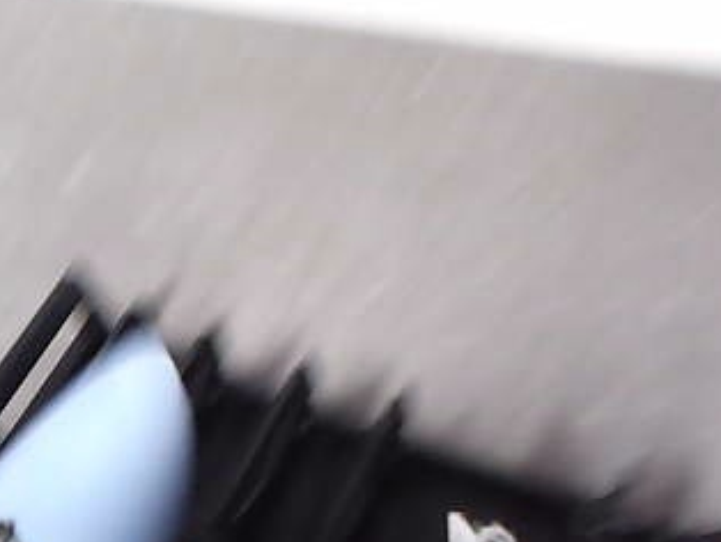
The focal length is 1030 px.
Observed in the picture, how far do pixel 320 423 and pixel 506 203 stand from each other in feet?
0.65

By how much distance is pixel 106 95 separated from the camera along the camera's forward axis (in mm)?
797

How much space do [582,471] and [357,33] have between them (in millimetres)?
387

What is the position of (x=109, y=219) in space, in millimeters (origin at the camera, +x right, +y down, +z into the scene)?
(-177, -37, 720)

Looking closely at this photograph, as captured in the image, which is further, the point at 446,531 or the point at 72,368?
the point at 72,368

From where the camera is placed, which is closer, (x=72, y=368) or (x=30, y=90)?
(x=72, y=368)

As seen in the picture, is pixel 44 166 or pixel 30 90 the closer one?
pixel 44 166

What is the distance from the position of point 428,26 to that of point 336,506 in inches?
15.47

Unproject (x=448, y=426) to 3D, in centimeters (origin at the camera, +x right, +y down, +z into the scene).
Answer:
(5.0, 8.7, 58.4)

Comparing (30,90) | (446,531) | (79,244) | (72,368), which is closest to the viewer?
(446,531)

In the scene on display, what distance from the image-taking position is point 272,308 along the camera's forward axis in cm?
65.3

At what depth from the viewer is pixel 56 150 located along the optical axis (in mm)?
769

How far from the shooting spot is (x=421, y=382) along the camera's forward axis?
60.5 centimetres

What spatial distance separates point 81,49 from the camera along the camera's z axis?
32.85 inches

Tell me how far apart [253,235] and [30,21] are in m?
0.33

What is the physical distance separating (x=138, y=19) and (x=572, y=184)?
386 mm

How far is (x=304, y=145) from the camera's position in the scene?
0.73 m

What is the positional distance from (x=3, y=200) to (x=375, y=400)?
1.094 feet

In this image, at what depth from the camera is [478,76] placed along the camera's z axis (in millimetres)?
745

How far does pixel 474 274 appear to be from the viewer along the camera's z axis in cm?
64.7

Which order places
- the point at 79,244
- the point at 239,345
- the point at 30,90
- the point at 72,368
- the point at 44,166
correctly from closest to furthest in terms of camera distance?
1. the point at 72,368
2. the point at 239,345
3. the point at 79,244
4. the point at 44,166
5. the point at 30,90

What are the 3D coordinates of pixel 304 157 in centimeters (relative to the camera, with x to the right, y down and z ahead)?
(-3.9, -7.9, 72.7)

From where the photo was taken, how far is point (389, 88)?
0.75 metres
